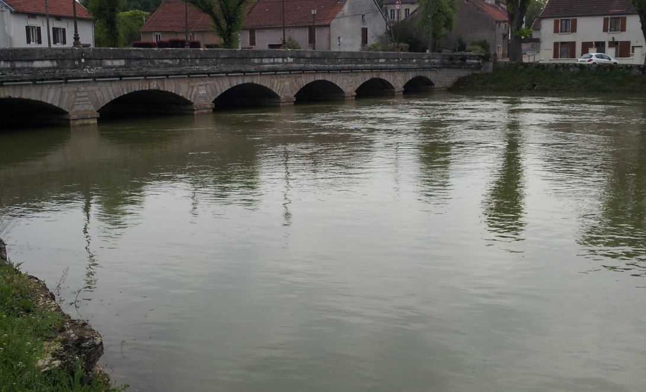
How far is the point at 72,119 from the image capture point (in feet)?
88.7

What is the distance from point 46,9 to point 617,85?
36738mm

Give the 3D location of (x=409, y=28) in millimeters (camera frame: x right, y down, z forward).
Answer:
(7851, -15190, 72312)

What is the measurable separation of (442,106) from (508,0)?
21.3 meters

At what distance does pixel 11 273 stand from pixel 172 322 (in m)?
1.61

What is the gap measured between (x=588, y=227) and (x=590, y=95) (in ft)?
125

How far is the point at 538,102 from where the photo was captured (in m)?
41.4

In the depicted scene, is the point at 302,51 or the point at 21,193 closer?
the point at 21,193

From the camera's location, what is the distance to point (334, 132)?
26.1 metres

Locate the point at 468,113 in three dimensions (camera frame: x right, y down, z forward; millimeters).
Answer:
(6223, -3543, 34156)

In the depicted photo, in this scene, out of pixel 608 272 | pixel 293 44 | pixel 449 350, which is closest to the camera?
pixel 449 350

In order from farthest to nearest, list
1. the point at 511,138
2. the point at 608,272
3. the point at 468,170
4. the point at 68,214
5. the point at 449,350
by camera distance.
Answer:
the point at 511,138, the point at 468,170, the point at 68,214, the point at 608,272, the point at 449,350

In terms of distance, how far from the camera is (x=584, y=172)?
1706cm

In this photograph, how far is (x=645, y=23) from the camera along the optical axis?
50750 millimetres

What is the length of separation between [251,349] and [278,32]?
6048 cm

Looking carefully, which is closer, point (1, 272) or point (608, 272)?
point (1, 272)

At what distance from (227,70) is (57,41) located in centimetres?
2947

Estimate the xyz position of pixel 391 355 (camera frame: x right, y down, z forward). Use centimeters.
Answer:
(61, 144, 718)

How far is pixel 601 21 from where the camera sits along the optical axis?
65000 millimetres

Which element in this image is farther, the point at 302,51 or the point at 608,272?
the point at 302,51

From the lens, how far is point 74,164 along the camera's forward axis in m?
18.7

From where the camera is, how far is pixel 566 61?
220 ft

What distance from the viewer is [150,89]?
97.4 ft
